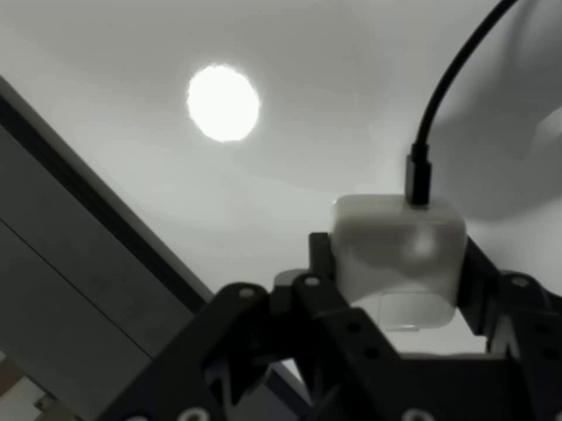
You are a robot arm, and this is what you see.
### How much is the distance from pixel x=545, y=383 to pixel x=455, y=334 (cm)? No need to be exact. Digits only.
17

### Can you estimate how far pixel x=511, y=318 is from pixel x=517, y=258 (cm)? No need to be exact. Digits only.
12

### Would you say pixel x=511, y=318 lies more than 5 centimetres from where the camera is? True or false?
True.

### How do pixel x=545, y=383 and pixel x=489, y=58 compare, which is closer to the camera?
pixel x=545, y=383

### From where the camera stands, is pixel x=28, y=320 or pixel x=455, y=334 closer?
pixel x=455, y=334

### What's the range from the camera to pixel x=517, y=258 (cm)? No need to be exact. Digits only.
20

